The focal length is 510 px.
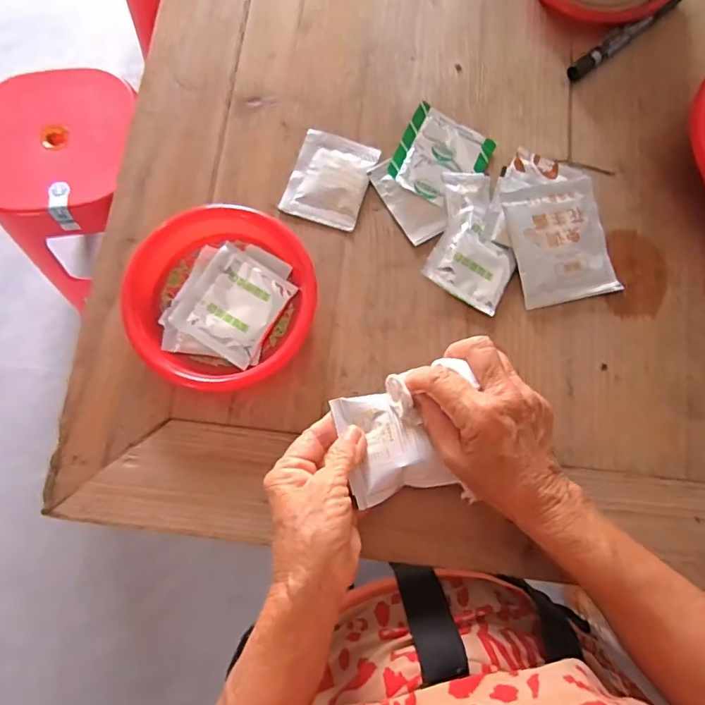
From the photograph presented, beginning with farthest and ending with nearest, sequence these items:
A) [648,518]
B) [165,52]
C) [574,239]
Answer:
[165,52], [574,239], [648,518]

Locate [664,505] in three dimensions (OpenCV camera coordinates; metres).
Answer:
(0.228, 0.111, 0.372)

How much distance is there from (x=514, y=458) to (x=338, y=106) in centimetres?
32.9

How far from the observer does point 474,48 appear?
0.457 metres

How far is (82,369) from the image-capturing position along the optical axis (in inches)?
15.85

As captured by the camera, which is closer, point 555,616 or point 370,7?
point 555,616

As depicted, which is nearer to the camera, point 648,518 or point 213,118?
point 648,518

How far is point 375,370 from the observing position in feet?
1.304

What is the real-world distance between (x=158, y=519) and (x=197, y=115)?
336 millimetres

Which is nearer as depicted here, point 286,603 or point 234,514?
point 286,603

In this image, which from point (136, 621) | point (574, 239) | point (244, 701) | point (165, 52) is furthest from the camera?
point (136, 621)

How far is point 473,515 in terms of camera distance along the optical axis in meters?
0.364

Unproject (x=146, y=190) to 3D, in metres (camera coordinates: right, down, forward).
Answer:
(-0.173, -0.136, 0.428)

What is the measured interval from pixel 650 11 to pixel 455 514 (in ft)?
1.529

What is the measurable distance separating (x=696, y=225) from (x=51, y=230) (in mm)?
951

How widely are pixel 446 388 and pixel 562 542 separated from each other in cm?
11.6

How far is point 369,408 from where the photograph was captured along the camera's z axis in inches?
14.59

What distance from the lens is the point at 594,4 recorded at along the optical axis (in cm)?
44.7

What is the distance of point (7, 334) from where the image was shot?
126.3 centimetres

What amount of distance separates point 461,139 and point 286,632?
39.2 centimetres

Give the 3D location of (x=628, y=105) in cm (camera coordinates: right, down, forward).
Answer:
(24.1, -21.5, 44.4)

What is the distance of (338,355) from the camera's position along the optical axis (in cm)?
39.9

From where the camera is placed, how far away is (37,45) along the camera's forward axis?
147.0 cm
